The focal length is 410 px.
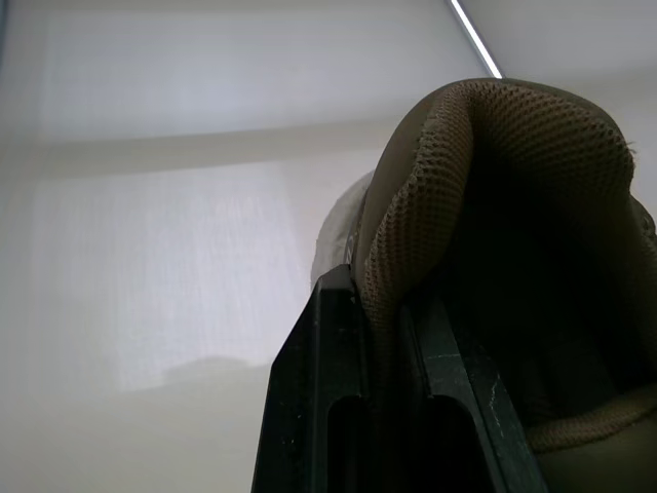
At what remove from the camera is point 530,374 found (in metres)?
0.092

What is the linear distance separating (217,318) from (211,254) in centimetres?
9.6

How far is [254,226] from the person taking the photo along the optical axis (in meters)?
0.602

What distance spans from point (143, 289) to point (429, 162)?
0.553 meters

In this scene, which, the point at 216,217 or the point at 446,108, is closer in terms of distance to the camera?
the point at 446,108

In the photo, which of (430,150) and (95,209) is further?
(95,209)

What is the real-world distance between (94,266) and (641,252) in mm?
607

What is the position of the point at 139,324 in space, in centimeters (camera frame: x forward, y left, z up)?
(52.2, 24.8, -10.1)

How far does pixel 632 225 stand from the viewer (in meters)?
0.070

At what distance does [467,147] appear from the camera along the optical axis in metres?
0.066

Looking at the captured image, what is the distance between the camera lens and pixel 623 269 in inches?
2.88

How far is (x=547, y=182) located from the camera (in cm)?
7.0

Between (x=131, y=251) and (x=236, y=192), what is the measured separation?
0.565 feet

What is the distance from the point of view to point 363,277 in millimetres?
71

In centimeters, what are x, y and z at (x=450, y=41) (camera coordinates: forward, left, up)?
(85.5, -25.6, 43.6)

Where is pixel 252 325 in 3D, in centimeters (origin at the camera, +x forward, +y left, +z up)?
(53.6, 10.4, -10.5)

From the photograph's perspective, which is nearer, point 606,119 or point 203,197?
point 606,119

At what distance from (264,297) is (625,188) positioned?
51.3 centimetres

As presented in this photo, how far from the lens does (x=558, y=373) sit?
0.294 ft

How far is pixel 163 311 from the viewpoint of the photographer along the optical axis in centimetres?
53.2

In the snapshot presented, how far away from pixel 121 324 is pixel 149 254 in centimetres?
10.2
